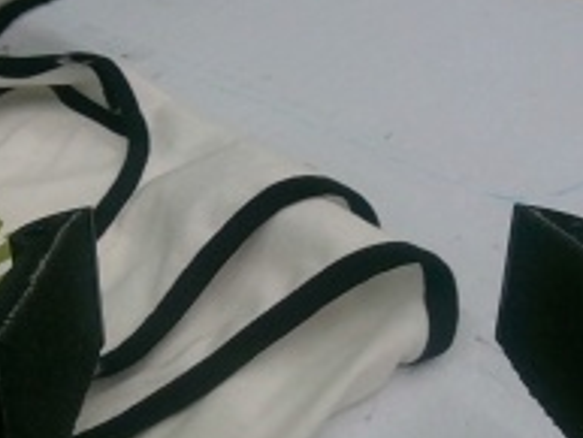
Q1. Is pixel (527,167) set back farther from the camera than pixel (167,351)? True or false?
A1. True.

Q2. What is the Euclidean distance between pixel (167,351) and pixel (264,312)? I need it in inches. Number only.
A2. 1.2

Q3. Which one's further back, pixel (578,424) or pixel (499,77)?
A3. pixel (499,77)

